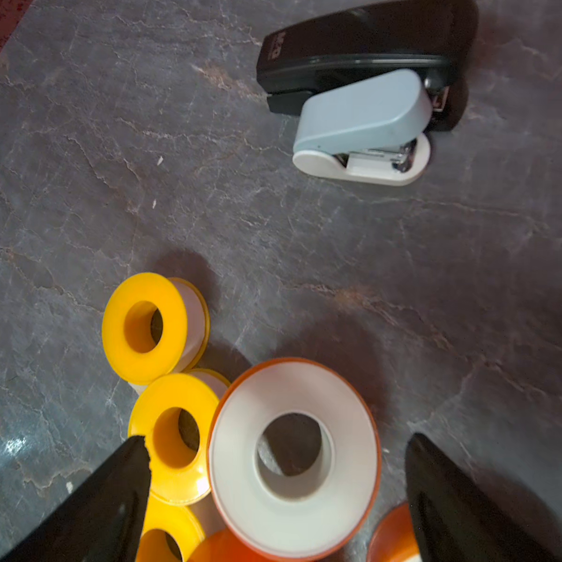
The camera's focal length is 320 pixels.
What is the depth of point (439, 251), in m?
0.154
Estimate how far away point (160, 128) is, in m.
0.223
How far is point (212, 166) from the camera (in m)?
0.204
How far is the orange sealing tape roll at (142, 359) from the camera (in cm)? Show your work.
Real span ≈ 5.6 cm
Opposite edges: (135, 275), (172, 372)
Apparent span = √((172 − 135)² + (372 − 275)²) = 104 px
Distance from the camera = focal length × real span / apparent span = 320 × 5.6 / 104 = 17.2 cm
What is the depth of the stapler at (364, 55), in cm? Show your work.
Real span ≈ 9.7 cm
Opposite edges: (262, 45), (463, 65)
Apparent span = √((463 − 262)² + (65 − 45)²) = 202 px
Distance from the camera = focal length × real span / apparent span = 320 × 9.7 / 202 = 15.4 cm
